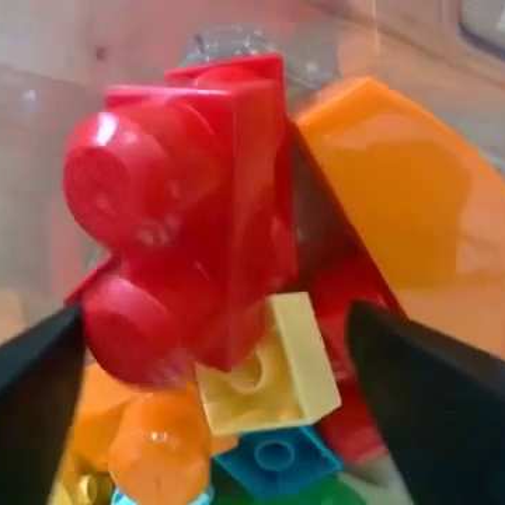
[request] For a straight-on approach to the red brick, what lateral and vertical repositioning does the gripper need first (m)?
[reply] The move is 0.010 m left and 0.028 m up.
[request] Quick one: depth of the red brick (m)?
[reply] The camera is 0.091 m from the red brick.
